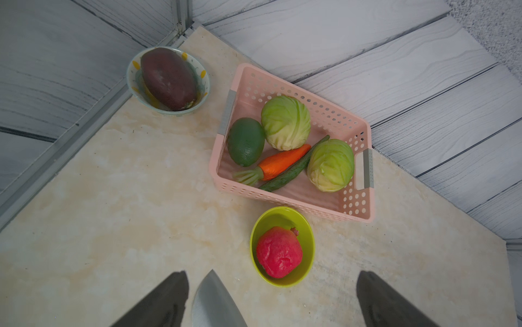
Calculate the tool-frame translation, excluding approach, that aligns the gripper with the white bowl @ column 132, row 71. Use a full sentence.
To center the white bowl @ column 132, row 71 on the tool axis, the gripper moves 8.0 inches to the left and 3.5 inches up.

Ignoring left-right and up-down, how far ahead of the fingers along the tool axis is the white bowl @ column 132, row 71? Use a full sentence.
To be level with the white bowl @ column 132, row 71, the gripper must still advance 9.9 inches.

